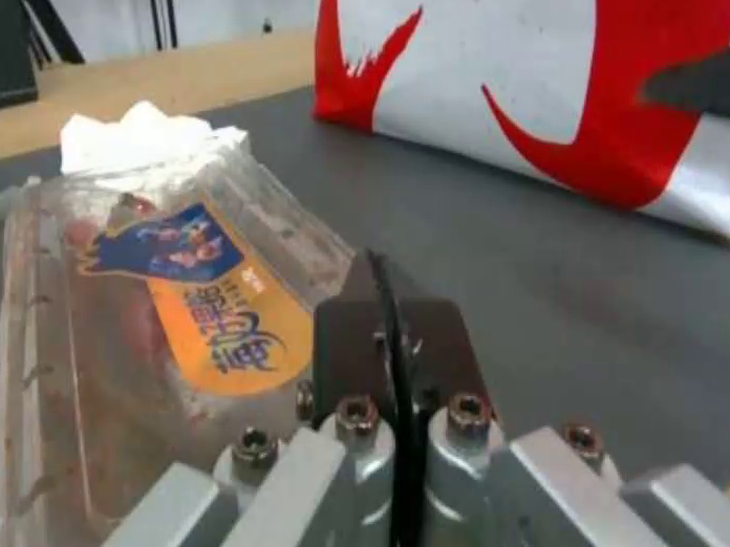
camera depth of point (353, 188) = 30.6 centimetres.
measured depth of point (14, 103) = 45.3 centimetres.
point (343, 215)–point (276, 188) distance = 4.7 centimetres.
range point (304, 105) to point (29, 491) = 33.7 centimetres.
